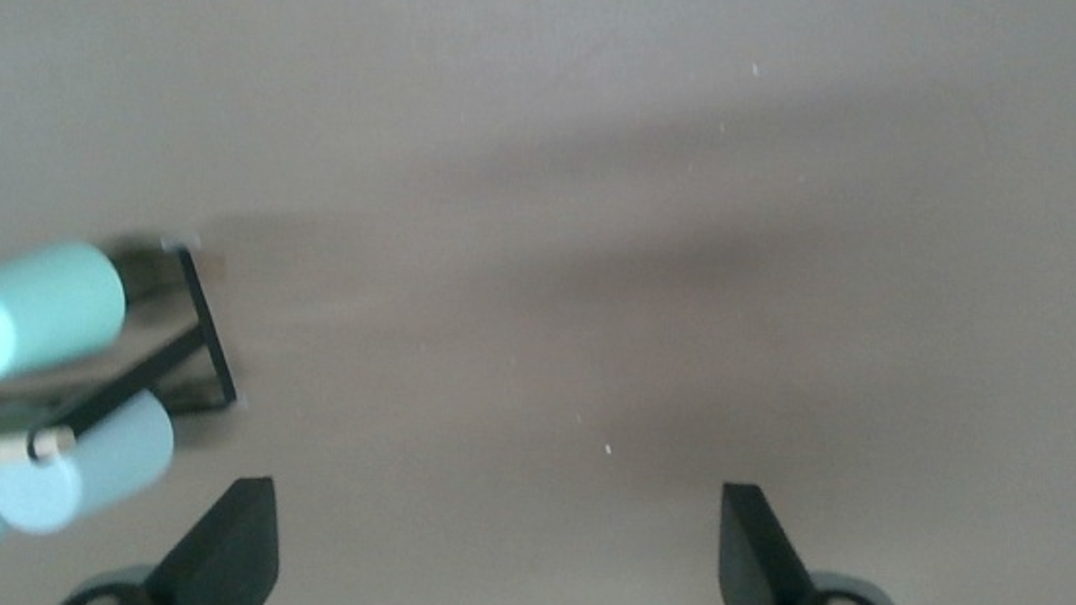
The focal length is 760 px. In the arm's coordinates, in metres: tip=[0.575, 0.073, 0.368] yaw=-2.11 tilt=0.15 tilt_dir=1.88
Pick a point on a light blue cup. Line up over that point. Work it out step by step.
Light blue cup: pixel (47, 308)
Going straight down, the gripper lands at: (587, 188)
Gap right in the picture ≈ -0.309 m
Gap up in the picture ≈ -0.048 m
Picture right, in the arm's axes = (cos(yaw), sin(yaw)) = (cos(-2.11), sin(-2.11)) = (-0.513, -0.858)
Picture up, in the arm's axes = (-sin(yaw), cos(yaw)) = (0.858, -0.513)
Move = gap right * picture right + gap up * picture up = -0.309 * (-0.513, -0.858) + (-0.048) * (0.858, -0.513) = (0.117, 0.290) m
Target = tip + move = (0.575, 0.073) + (0.117, 0.290) = (0.692, 0.363) m
Distance to move = sqrt(0.117^2 + 0.290^2) = 0.313 m
Lined up before the move (within 0.02 m)? 0.313 >= 0.02, so no
